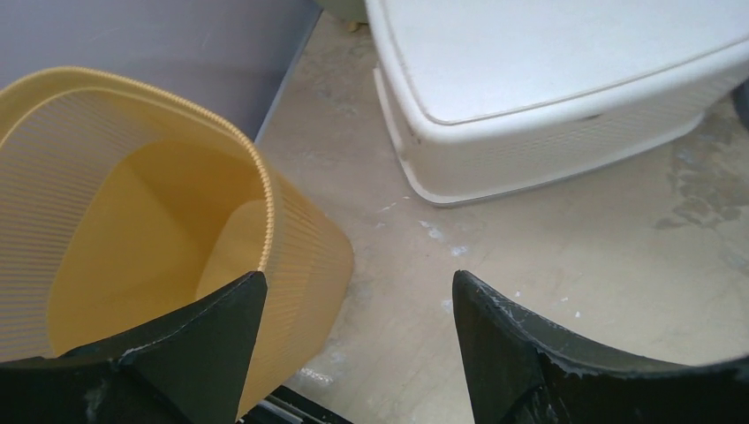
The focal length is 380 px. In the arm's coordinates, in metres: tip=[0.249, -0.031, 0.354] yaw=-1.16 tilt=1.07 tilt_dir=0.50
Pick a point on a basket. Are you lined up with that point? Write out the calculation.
Basket: pixel (149, 208)
Spot straight below the gripper: (413, 293)
Gap right in the picture: about -0.273 m
Gap up in the picture: about 0.086 m
Picture right, in the arm's axes = (cos(yaw), sin(yaw)) = (cos(-1.16), sin(-1.16)) = (0.399, -0.917)
Picture up, in the arm's axes = (-sin(yaw), cos(yaw)) = (0.917, 0.399)
Move = gap right * picture right + gap up * picture up = -0.273 * (0.399, -0.917) + 0.086 * (0.917, 0.399) = (-0.030, 0.285) m
New position = tip + move = (0.249, -0.031) + (-0.030, 0.285) = (0.219, 0.254) m
Length of the move = sqrt((-0.030)^2 + 0.285^2) = 0.287 m
Lined up (within 0.02 m)? 0.287 >= 0.02, so no
